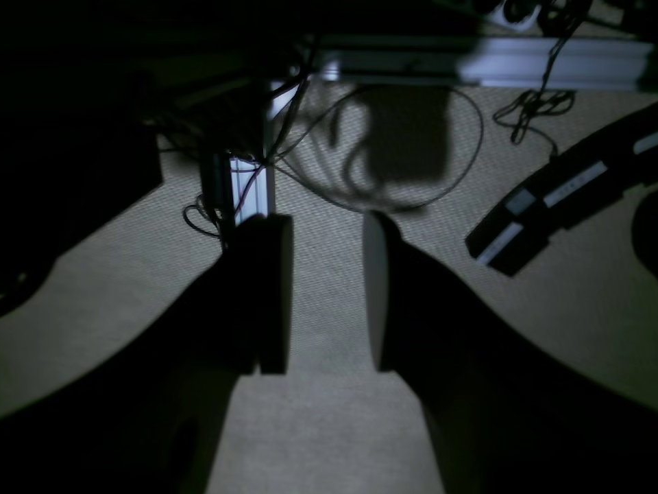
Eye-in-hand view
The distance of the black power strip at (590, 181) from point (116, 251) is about 85.8 centimetres.
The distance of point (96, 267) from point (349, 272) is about 54.0 centimetres.
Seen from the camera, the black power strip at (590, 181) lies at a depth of 55.6 centimetres.
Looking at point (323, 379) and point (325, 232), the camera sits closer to point (325, 232).
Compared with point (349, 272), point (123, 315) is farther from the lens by 12.4 centimetres.
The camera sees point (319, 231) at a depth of 69.3 centimetres.
